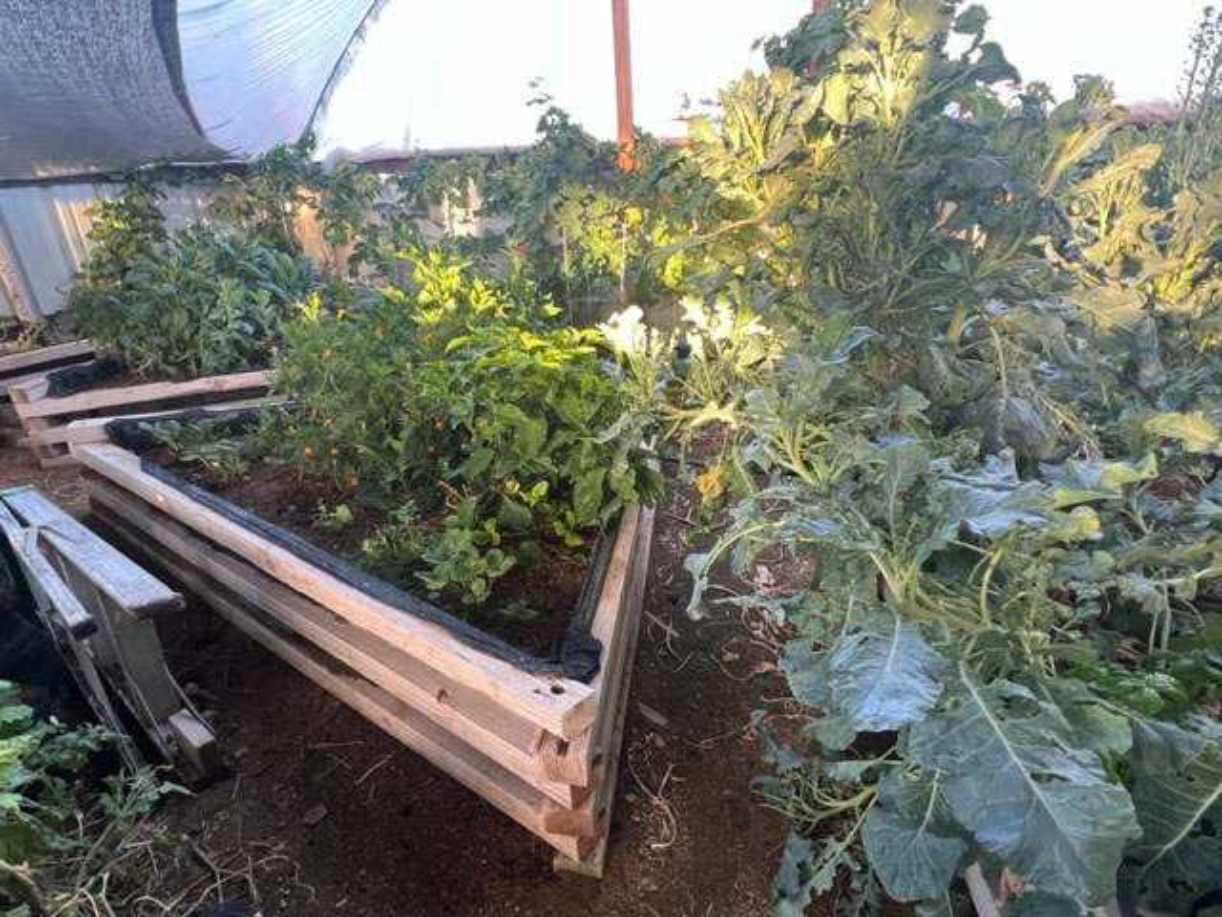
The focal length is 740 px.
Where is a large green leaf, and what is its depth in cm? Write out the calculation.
Position in the image: (1028, 788)
Edge pixels: (953, 686), (1114, 893)
Span in pixels = sqrt((1114 - 953)^2 + (893 - 686)^2) = 262 px
Real span: about 32.1 cm
Depth = focal length * real span / span in pixels = 740 * 32.1 / 262 = 90.7 cm
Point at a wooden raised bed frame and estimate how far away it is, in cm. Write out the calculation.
Position in the image: (411, 654)
Edge pixels: (73, 453), (617, 757)
Span in pixels = sqrt((617 - 73)^2 + (757 - 453)^2) = 623 px
Real span: about 156.1 cm
Depth = focal length * real span / span in pixels = 740 * 156.1 / 623 = 185.4 cm
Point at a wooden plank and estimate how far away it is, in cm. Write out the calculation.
Position in the image: (363, 608)
Edge pixels: (73, 447), (585, 726)
Span in pixels = sqrt((585 - 73)^2 + (726 - 447)^2) = 583 px
Real span: about 135.9 cm
Depth = focal length * real span / span in pixels = 740 * 135.9 / 583 = 172.5 cm
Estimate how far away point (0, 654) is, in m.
1.885
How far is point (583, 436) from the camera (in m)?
2.030
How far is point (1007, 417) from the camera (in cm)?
149.4
